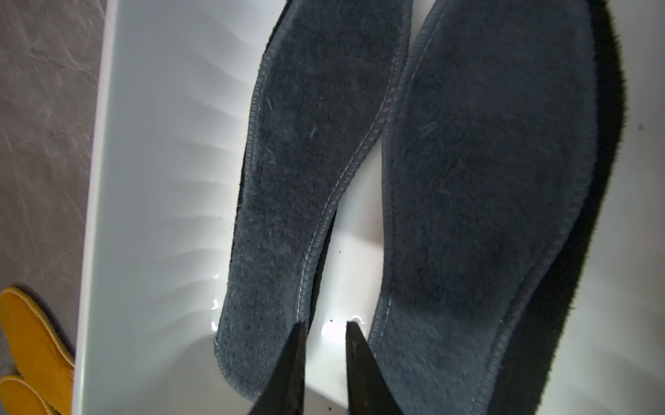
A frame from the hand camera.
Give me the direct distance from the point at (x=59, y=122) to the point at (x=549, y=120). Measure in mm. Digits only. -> 395
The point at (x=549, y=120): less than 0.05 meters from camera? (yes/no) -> No
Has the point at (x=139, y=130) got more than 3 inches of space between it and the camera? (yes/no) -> Yes
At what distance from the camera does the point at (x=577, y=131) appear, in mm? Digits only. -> 99
